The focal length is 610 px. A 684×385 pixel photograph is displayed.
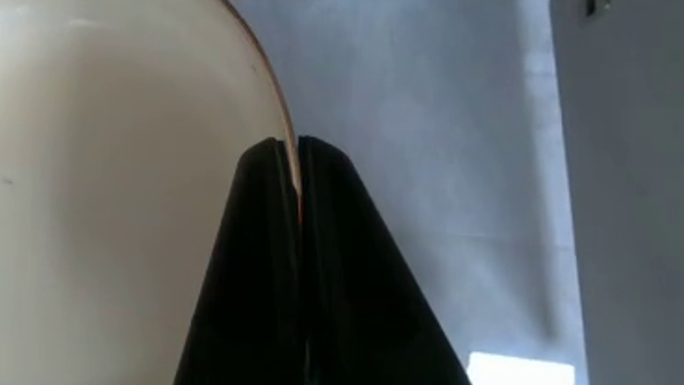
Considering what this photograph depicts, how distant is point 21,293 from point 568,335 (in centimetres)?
65.0

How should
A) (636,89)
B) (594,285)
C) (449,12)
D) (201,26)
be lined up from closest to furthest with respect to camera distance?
(201,26) → (636,89) → (594,285) → (449,12)

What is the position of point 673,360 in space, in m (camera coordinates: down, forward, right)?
(0.096, 0.387, 0.187)

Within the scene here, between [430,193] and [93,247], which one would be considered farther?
[430,193]

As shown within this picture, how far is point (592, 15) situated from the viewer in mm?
430

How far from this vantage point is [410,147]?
0.70 metres

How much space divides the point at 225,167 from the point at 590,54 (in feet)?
1.23

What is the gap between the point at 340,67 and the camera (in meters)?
0.70

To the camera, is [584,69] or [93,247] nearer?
[93,247]

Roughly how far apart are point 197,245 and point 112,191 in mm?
26

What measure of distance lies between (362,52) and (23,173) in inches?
22.84

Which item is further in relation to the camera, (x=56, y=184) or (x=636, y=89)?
(x=636, y=89)

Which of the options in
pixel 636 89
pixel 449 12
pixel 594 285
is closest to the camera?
pixel 636 89

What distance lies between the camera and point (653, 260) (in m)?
0.39

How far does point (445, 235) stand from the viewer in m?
0.70

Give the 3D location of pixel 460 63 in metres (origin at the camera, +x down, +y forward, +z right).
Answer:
(-0.141, 0.686, 0.125)

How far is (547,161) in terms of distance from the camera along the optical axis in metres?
0.69

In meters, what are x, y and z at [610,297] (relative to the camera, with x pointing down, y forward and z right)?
(0.075, 0.477, 0.190)

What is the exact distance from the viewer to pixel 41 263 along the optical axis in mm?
142

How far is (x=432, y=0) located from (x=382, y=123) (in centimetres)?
14.3

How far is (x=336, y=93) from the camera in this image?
699 millimetres

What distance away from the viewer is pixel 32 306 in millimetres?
141

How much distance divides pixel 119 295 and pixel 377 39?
23.22 inches
